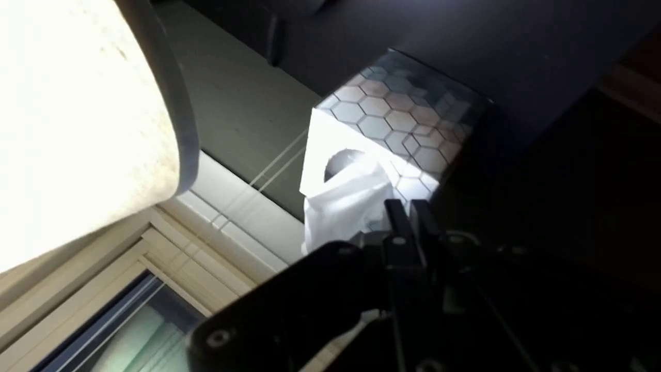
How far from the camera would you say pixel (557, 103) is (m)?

0.323 meters

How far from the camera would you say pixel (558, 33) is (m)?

0.291 meters

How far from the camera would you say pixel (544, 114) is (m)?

0.336 meters

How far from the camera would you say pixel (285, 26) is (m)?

0.439 meters

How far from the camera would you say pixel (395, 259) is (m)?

0.116 meters

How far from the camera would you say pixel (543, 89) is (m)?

0.323 meters

